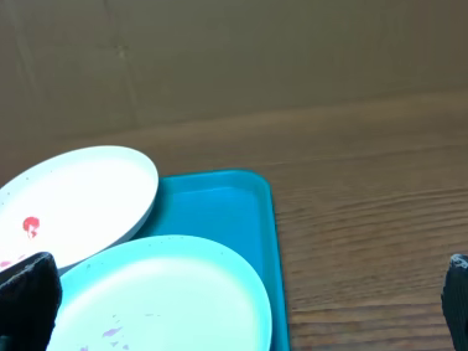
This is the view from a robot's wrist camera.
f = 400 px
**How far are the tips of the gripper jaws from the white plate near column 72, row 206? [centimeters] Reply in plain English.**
Straight-line range from the fingertips to the white plate near column 72, row 206: 39.7 cm.

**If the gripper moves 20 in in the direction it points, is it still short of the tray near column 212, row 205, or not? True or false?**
False

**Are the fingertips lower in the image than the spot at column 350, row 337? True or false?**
False.

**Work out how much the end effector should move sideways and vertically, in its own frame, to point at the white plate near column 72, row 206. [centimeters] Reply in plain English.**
In the end effector's frame, pointing the fingers straight at the white plate near column 72, row 206 calls for a shift of 19.5 cm left and 18.8 cm down.

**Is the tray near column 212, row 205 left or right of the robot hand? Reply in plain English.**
To reach the tray near column 212, row 205, the hand has to go left.

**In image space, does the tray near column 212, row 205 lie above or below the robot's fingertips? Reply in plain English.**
The tray near column 212, row 205 appears above the robot's fingertips in the picture.

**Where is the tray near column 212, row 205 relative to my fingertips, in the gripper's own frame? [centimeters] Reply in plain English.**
Measured from the fingertips in the gripper frame, the tray near column 212, row 205 lies 4.1 cm left, 17.8 cm down and 28.0 cm forward.

